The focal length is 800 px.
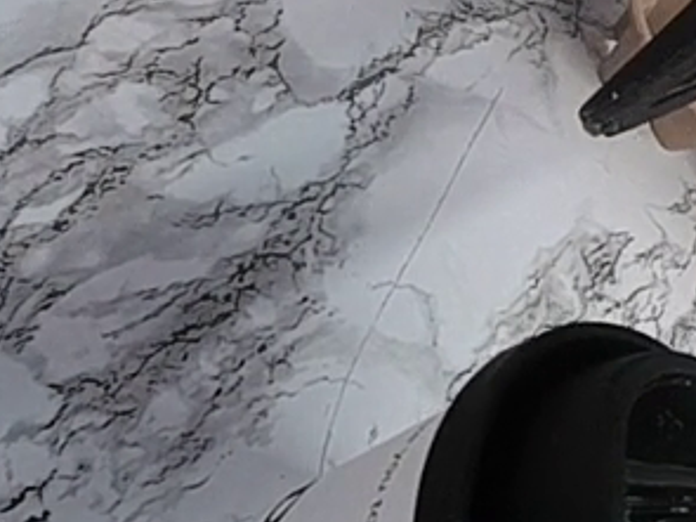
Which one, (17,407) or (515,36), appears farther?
(515,36)

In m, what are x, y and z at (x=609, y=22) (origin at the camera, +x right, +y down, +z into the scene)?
(0.134, -0.129, 0.394)

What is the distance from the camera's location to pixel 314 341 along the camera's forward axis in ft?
0.778

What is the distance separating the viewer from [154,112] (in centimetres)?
23.6

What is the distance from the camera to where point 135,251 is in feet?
0.716

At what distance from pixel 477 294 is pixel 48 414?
0.152m

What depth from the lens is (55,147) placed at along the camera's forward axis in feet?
0.710

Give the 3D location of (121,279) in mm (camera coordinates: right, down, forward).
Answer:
(-62, 4, 213)

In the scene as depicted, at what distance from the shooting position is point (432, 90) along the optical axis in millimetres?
302

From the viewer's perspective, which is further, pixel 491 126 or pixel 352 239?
pixel 491 126

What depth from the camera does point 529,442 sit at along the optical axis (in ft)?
0.370

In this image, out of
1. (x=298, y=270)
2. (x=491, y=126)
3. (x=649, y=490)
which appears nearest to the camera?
(x=649, y=490)

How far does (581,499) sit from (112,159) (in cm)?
17.0

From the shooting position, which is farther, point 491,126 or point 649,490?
point 491,126

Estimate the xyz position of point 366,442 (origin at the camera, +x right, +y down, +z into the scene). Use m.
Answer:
(0.005, 0.054, 0.234)

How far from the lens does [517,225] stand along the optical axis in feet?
0.985

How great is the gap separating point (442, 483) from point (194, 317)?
125 mm

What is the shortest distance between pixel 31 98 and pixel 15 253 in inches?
1.89

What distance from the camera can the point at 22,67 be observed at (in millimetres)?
219

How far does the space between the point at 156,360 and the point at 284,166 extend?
78mm

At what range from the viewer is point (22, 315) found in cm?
19.6

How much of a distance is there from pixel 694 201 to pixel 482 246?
0.520 ft

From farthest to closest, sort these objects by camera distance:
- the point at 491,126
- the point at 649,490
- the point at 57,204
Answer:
the point at 491,126 > the point at 57,204 > the point at 649,490
